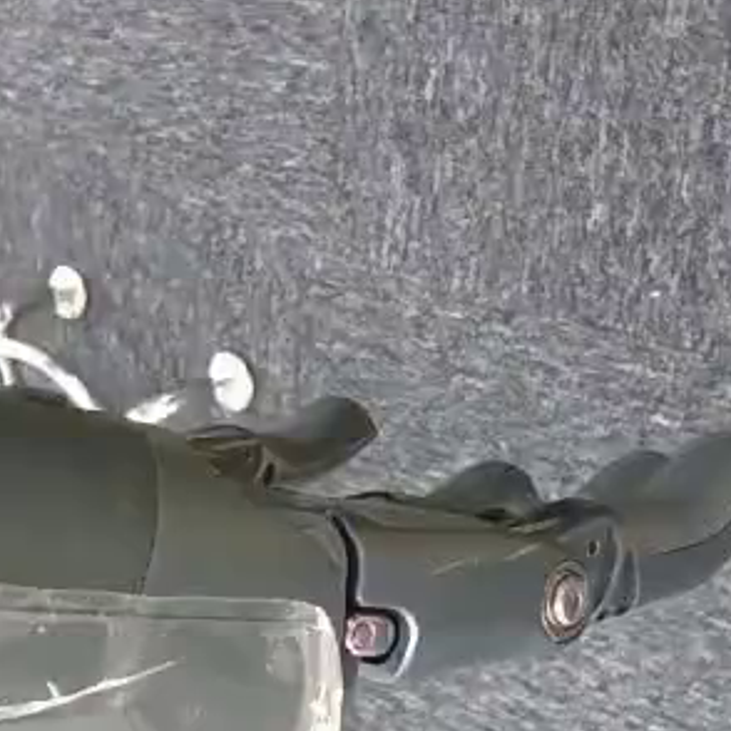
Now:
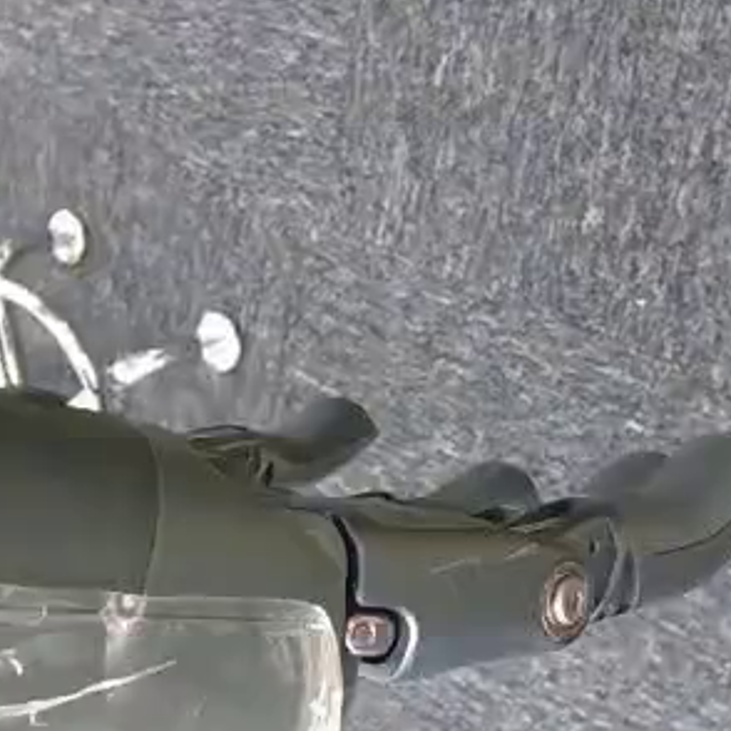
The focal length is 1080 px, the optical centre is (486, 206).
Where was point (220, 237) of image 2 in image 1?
[222, 275]
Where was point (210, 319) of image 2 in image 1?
[220, 359]
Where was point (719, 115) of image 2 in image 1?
[715, 98]
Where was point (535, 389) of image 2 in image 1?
[556, 393]
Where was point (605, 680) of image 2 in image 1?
[656, 683]
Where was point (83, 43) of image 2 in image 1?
[67, 96]
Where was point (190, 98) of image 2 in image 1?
[180, 139]
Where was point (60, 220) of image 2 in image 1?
[60, 275]
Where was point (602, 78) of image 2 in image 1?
[594, 74]
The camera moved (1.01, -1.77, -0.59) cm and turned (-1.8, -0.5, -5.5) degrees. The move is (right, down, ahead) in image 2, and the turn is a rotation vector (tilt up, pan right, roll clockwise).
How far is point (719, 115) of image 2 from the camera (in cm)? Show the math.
In image 1: (715, 98)
Lens distortion: small
Without the rotation = (715, 98) rotated by (1.8, 0.5, 5.5) degrees = (737, 86)
Parallax in y = 86 - 115 = -29 px
Pixels from centre = 86 - 206 = -120 px
Depth = (focal length · move down - pixels from centre · move ahead) / parallax = (1080 · (-1.77) - (-120) · (-0.59)) / (-29) = (-1911.6 - 70.8) / (-29) = -1982.4 / (-29) = 68.4 cm
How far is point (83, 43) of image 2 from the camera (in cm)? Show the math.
In image 1: (67, 96)
Lens distortion: small
Without the rotation = (67, 96) rotated by (1.8, 0.5, 5.5) degrees = (90, 23)
Parallax in y = 23 - 43 = -20 px
Pixels from centre = 23 - 206 = -183 px
Depth = (focal length · move down - pixels from centre · move ahead) / parallax = (1080 · (-1.77) - (-183) · (-0.59)) / (-20) = (-1911.6 - 107.97) / (-20) = -2019.57 / (-20) = 101.0 cm
